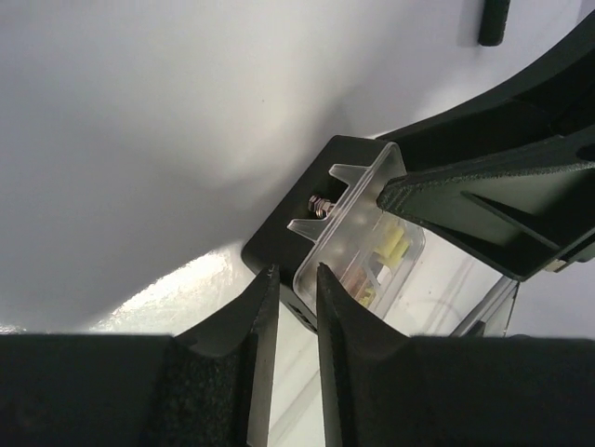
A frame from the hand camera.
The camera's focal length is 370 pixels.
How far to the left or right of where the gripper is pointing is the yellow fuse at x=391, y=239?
Right: 0.054 m
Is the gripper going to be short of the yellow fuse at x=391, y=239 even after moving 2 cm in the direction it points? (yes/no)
Yes
